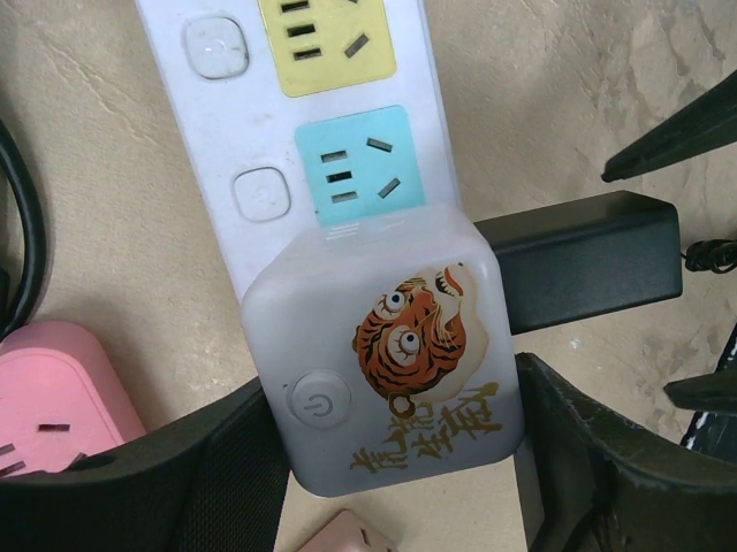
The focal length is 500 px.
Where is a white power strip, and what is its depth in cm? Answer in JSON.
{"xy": [250, 112], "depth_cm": 14.2}
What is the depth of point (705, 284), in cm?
25.6
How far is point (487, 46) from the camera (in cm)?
19.1
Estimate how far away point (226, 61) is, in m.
0.14
